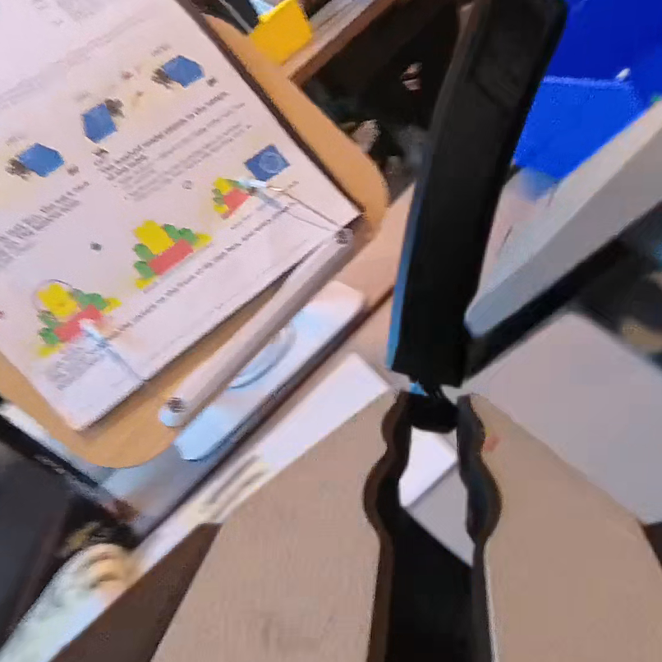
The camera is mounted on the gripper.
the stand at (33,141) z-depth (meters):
0.59
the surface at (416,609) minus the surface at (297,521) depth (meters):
0.08
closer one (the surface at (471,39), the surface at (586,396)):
surface at (471,39)
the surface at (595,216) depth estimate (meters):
0.13
